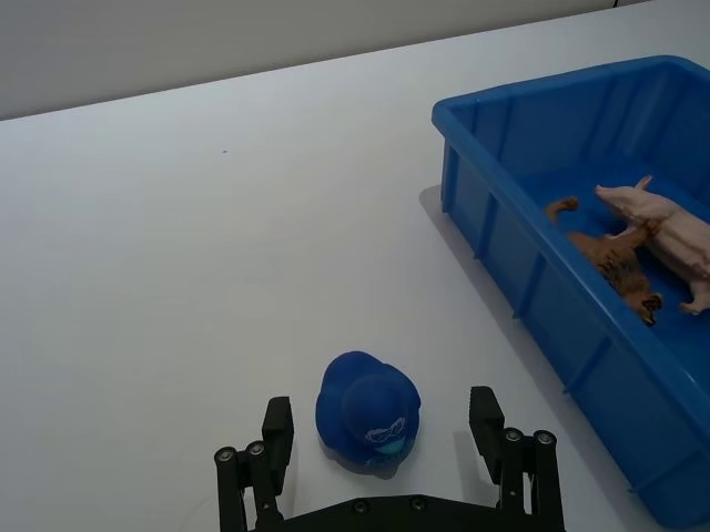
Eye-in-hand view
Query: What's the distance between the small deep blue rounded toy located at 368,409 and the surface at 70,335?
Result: roughly 18.8 cm
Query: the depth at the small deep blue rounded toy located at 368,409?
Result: roughly 16.3 cm
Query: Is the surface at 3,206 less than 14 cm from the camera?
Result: no
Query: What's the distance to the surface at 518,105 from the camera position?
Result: roughly 26.5 cm
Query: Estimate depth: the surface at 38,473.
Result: roughly 19.9 cm
